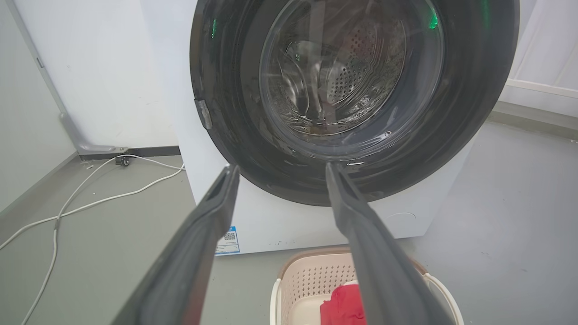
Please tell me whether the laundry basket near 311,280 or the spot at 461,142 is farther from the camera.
the laundry basket near 311,280
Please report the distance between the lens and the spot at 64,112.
about 36.5 inches
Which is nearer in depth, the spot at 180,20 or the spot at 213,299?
the spot at 180,20
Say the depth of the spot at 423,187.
about 20.9 inches
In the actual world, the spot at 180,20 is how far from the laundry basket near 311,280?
about 21.8 inches
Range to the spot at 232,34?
about 11.8 inches
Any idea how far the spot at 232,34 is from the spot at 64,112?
about 43.2 inches
